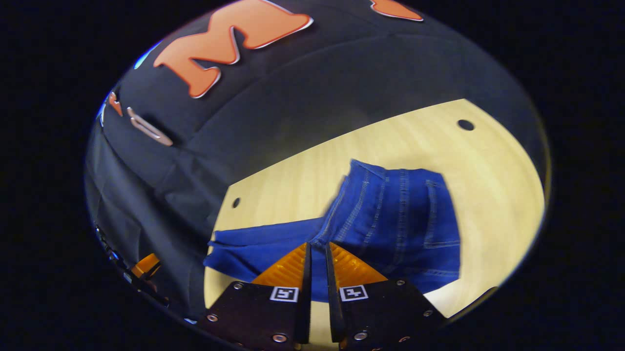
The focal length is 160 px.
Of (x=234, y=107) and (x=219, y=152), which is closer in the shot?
(x=234, y=107)

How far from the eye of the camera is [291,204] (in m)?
0.43

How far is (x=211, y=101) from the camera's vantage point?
30.4cm

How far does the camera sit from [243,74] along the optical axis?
0.850ft

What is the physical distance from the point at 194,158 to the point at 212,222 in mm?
493

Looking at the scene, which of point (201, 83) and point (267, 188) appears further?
point (267, 188)

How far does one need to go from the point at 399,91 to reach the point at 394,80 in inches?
1.66

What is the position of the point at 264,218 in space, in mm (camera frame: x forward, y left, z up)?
(449, 149, -135)

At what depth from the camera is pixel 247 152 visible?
51.4 cm

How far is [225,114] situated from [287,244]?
42.4 centimetres

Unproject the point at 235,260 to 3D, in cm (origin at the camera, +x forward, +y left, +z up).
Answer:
(35.8, 22.6, -26.6)

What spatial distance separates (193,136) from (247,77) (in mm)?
307

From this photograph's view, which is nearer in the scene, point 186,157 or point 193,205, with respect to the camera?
point 186,157

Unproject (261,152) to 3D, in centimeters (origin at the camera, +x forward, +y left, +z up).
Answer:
(52.1, 18.3, 10.8)

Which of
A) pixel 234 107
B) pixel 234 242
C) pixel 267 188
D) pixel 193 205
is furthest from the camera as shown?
pixel 193 205

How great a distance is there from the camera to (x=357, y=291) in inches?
2.29

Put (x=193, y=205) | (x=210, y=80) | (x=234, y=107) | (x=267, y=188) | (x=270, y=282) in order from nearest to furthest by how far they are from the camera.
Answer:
(x=270, y=282) → (x=210, y=80) → (x=234, y=107) → (x=267, y=188) → (x=193, y=205)

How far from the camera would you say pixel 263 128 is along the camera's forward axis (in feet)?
1.40

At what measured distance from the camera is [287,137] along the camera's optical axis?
46.9 centimetres

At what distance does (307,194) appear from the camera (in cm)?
42.3

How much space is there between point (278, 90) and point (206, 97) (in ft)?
0.66

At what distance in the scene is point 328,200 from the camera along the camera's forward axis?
1.226 feet

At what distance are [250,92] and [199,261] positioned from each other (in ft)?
3.57
